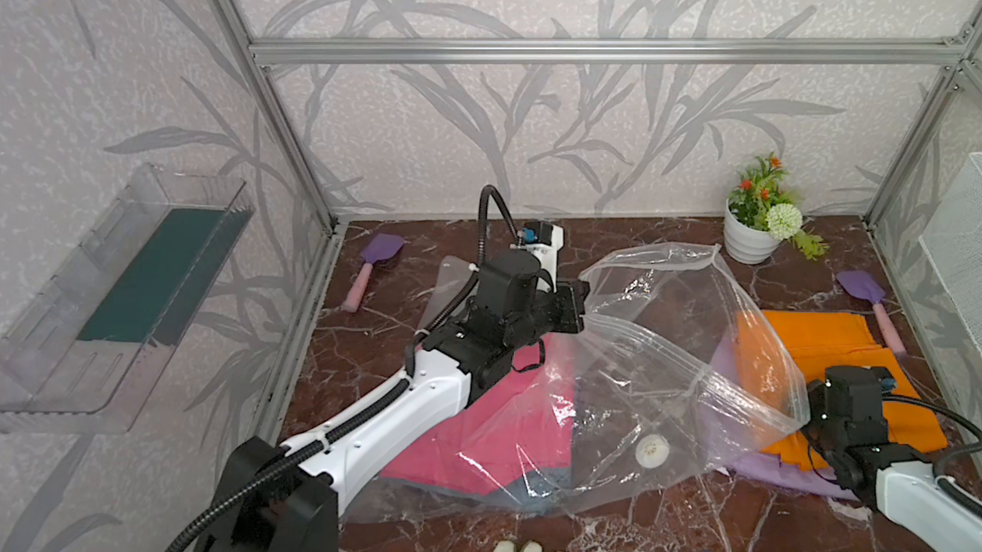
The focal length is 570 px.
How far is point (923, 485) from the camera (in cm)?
57.9
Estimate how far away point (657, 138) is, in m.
1.133
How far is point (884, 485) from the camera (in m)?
0.611
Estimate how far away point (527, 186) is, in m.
1.223
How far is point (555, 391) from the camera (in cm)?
88.2
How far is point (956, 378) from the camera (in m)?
1.031
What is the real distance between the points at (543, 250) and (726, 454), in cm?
35.7
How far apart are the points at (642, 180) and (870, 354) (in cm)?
54.2
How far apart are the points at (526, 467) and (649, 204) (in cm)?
65.3
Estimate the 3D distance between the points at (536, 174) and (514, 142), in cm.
9.1
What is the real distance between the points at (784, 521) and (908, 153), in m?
0.735
